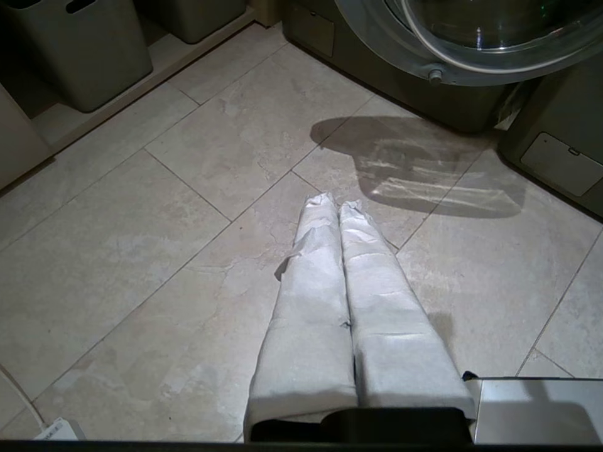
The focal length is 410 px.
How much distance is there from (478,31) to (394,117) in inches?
18.86

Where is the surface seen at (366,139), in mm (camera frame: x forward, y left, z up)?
(1116, -175, 236)

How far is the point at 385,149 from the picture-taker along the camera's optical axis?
1.102 metres

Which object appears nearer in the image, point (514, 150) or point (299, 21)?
point (514, 150)

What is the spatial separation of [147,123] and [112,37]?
228 millimetres

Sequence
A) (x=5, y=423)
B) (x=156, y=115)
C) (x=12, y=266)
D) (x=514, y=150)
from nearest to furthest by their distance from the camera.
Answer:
1. (x=5, y=423)
2. (x=12, y=266)
3. (x=514, y=150)
4. (x=156, y=115)

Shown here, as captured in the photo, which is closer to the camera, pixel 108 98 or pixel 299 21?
pixel 108 98

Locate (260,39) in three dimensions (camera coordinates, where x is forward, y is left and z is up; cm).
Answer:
(132.0, 13.2, 60.3)

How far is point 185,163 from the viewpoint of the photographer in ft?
3.509

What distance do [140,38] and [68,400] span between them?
87.4cm

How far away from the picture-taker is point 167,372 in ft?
2.671

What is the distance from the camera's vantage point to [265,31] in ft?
4.399

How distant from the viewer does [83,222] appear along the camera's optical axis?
979mm

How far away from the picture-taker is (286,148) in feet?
3.601

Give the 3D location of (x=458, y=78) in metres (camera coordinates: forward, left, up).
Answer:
(0.704, -0.269, 0.254)

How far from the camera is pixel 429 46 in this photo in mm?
586

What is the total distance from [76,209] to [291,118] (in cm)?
60.5

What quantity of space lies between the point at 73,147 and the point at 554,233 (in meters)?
1.244

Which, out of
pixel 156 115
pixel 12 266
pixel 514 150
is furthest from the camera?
pixel 156 115

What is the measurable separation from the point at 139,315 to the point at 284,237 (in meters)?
0.362

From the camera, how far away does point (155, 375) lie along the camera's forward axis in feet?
2.662

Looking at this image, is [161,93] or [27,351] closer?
[27,351]

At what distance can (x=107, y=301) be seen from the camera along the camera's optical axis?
2.903ft
